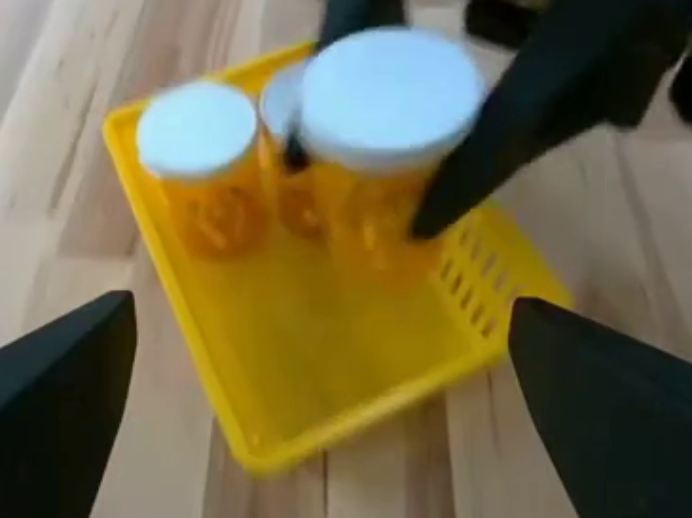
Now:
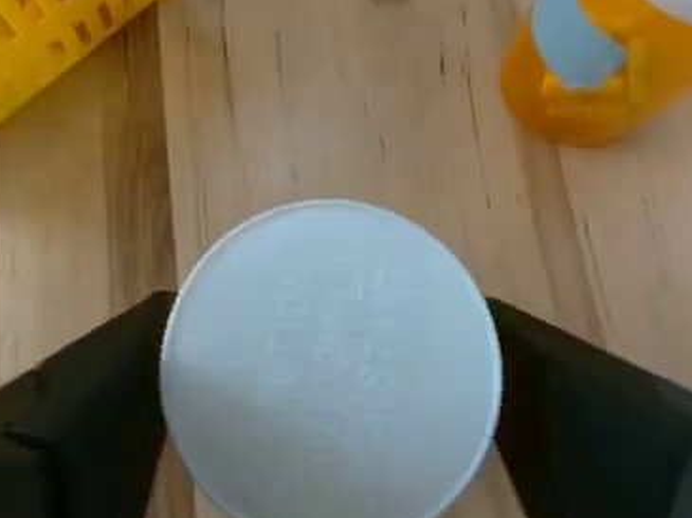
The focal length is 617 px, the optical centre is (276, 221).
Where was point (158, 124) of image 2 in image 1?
[443, 433]
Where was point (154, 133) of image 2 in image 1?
[440, 440]
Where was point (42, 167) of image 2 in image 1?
[360, 452]
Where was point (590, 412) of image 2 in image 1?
on the gripper
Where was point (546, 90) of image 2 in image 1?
out of view
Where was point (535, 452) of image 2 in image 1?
on the gripper
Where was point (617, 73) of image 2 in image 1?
out of view
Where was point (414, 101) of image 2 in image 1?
hidden
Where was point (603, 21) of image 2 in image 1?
out of view
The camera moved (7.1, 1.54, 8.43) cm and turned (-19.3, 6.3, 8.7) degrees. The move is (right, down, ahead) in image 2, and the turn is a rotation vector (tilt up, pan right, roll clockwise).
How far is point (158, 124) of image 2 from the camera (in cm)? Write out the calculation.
Same point in image 1: (443, 433)
Lens distortion: small
Without the rotation = (443, 433) rotated by (19.3, -6.3, -8.7) degrees = (378, 195)
Shift in x = 378 − 158 = 220 px
Pixels from centre = 378 − 276 = 102 px
Depth = (focal length × move right − pixels from centre × move ahead) / shift = (617 × 7.1 − 102 × 8.43) / 220 = (4380.7 − 859.86) / 220 = 3520.84 / 220 = 16.0 cm
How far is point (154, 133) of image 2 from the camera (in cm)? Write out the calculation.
Same point in image 1: (440, 440)
Lens distortion: small
Without the rotation = (440, 440) rotated by (19.3, -6.3, -8.7) degrees = (376, 202)
Shift in x = 376 − 154 = 222 px
Pixels from centre = 376 − 276 = 100 px
Depth = (focal length × move right − pixels from centre × move ahead) / shift = (617 × 7.1 − 100 × 8.43) / 222 = (4380.7 − 843) / 222 = 3537.7 / 222 = 15.9 cm
